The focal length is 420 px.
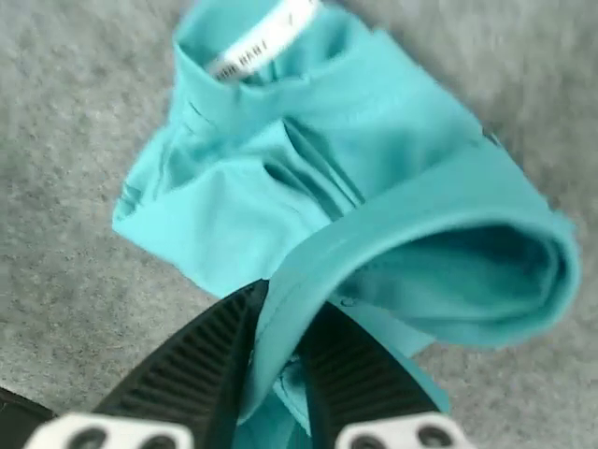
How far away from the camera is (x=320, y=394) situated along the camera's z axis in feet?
0.286

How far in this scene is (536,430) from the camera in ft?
0.864

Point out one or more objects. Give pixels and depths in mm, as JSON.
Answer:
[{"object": "teal shirt", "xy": [374, 160], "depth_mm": 176}]

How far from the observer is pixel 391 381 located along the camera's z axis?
0.296ft

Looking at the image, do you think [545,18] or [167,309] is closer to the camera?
[545,18]

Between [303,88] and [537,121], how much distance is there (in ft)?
0.343

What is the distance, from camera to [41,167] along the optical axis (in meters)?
0.195

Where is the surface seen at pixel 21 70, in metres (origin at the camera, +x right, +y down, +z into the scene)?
(-0.121, -0.065, 0.178)

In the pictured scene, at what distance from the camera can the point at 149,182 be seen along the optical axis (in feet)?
0.608

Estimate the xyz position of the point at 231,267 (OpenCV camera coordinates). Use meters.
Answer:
(-0.035, 0.020, 0.193)

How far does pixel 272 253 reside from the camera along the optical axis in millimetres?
185

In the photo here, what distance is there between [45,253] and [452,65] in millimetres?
213

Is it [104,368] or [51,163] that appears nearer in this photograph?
[51,163]

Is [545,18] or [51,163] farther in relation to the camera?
[51,163]

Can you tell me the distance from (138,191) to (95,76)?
2.00 inches

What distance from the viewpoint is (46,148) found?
0.191 meters

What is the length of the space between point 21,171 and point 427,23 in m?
0.191

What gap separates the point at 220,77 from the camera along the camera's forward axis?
16.6cm
